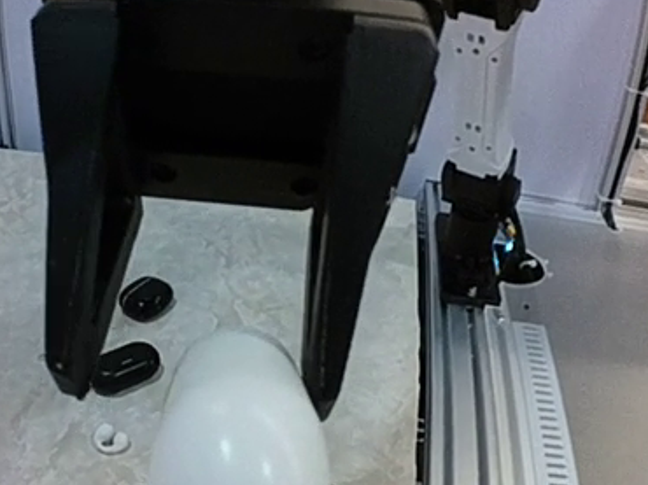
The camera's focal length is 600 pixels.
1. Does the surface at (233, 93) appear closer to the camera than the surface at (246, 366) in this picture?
no
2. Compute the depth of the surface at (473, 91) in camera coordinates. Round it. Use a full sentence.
The camera's distance to the surface at (473, 91) comes out to 0.55 meters.
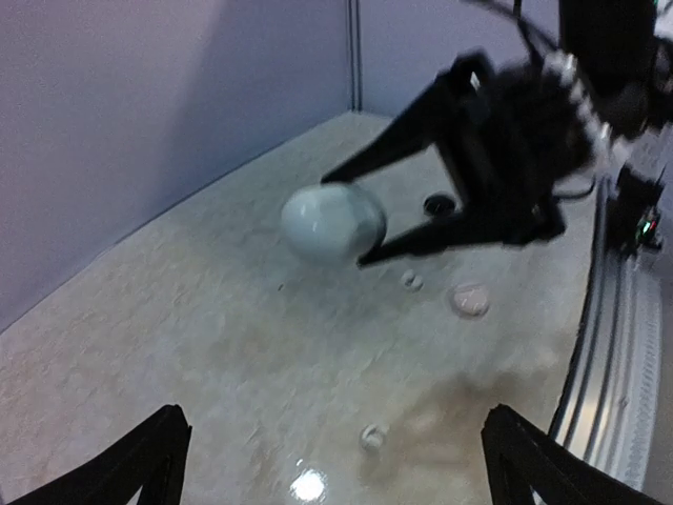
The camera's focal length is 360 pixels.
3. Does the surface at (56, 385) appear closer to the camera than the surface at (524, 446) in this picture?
no
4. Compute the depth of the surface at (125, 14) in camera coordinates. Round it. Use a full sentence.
The camera's distance to the surface at (125, 14) comes out to 0.43 meters.
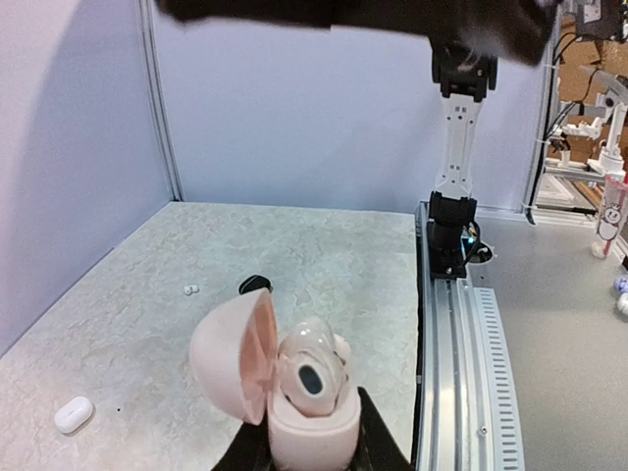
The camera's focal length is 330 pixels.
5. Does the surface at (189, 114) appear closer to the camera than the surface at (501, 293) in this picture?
no
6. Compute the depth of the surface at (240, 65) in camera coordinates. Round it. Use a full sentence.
The camera's distance to the surface at (240, 65) comes out to 0.77 meters.
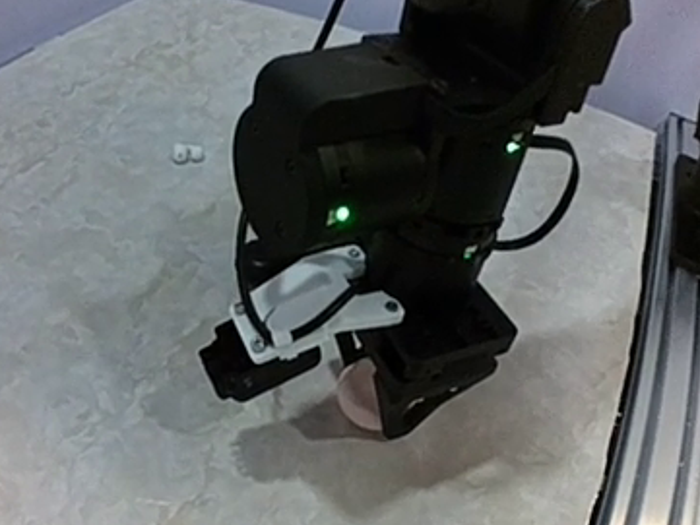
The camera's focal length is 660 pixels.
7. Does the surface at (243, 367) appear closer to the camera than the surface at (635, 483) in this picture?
yes
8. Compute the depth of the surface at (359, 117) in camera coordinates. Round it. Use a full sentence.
The camera's distance to the surface at (359, 117) comes out to 0.22 meters.
